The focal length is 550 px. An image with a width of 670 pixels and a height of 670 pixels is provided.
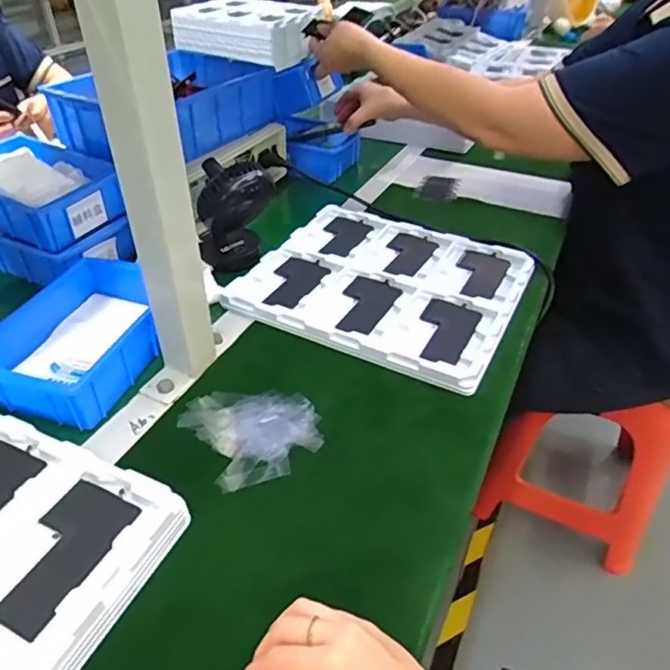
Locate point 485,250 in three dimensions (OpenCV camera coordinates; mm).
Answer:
(204, -115, 744)

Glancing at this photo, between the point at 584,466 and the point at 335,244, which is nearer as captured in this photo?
the point at 335,244

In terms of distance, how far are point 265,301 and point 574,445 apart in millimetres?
1115

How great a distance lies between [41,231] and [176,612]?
457 millimetres

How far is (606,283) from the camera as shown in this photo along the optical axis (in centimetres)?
82.6

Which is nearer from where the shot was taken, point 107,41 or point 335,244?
point 107,41

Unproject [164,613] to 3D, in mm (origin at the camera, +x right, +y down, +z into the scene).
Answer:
(-122, 200, 392)

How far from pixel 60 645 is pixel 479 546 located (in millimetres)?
1075

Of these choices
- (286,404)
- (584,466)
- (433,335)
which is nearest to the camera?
(286,404)

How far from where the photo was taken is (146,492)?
42.7cm

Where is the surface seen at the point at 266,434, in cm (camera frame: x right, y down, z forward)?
(-6.5, 9.4, 51.6)

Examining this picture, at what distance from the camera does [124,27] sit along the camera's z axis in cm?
37.1

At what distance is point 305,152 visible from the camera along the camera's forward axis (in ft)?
3.107

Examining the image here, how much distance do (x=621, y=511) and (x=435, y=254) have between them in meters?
0.793

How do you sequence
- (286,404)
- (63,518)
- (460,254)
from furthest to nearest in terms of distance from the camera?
1. (460,254)
2. (286,404)
3. (63,518)

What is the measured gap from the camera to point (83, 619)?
1.158ft

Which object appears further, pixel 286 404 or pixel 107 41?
pixel 286 404

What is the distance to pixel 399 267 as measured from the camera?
710 millimetres

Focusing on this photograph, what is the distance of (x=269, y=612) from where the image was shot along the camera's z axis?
0.393 metres

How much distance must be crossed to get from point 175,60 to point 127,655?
2.882 feet

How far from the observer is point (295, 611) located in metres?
0.351

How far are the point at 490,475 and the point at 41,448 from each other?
0.955 metres

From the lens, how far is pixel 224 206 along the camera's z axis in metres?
0.663
